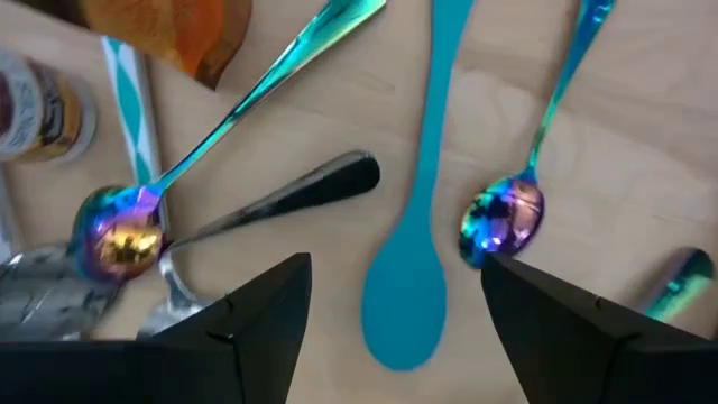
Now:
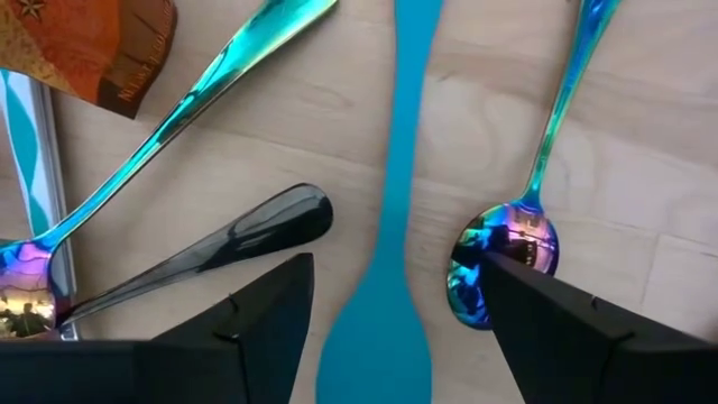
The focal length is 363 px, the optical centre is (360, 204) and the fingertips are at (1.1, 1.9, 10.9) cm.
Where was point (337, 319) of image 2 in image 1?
[374, 260]
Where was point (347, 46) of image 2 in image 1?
[391, 41]
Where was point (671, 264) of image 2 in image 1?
[629, 222]
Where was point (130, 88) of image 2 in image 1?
[216, 66]
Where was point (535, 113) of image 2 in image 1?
[534, 103]
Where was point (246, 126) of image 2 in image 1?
[306, 102]
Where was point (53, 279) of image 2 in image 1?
[156, 218]
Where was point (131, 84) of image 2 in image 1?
[217, 64]
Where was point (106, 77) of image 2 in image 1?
[204, 58]
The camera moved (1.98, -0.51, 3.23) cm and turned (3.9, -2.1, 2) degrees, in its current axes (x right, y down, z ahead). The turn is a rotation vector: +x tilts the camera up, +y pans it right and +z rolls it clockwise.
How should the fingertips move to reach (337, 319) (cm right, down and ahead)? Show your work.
In image 1: (374, 260)
Lens distortion: small
Without the rotation = (374, 260) rotated by (-3.9, 2.1, -2) degrees = (390, 285)
Parallax in x = 390 − 337 = 53 px
Pixels from centre = 390 − 360 = 30 px
Depth = (focal length × move right − pixels from centre × move ahead) ÷ parallax = (363 × 1.98 − 30 × 3.23) ÷ 53 = (718.74 − 96.9) ÷ 53 = 621.84 ÷ 53 = 11.7 cm
Right of the camera = (x − centre x) × depth ÷ focal length = (337 − 360) × 11.7 ÷ 363 = -0.7 cm
Down from the camera = (y − centre y) × depth ÷ focal length = (319 − 204) × 11.7 ÷ 363 = 3.7 cm
Offset = (right, down, depth) − fingertips = (-0.7, 3.7, 11.7) − (1.1, 1.9, 10.9) = (-1.8, 1.8, 0.8) cm
Between the fingers? no
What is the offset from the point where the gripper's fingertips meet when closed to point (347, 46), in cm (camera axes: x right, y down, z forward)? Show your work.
In image 1: (391, 41)
Lens distortion: small
Without the rotation = (391, 41) rotated by (-3.9, 2.1, -2) degrees = (398, 68)
Parallax in x = 398 − 347 = 51 px
Pixels from centre = 398 − 360 = 38 px
Depth = (focal length × move right − pixels from centre × move ahead) ÷ parallax = (363 × 1.98 − 38 × 3.23) ÷ 51 = (718.74 − 122.74) ÷ 51 = 596 ÷ 51 = 11.7 cm
Right of the camera = (x − centre x) × depth ÷ focal length = (347 − 360) × 11.7 ÷ 363 = -0.4 cm
Down from the camera = (y − centre y) × depth ÷ focal length = (46 − 204) × 11.7 ÷ 363 = -5.1 cm
Offset = (right, down, depth) − fingertips = (-0.4, -5.1, 11.7) − (1.1, 1.9, 10.9) = (-1.5, -7.0, 0.8) cm
Between the fingers? no
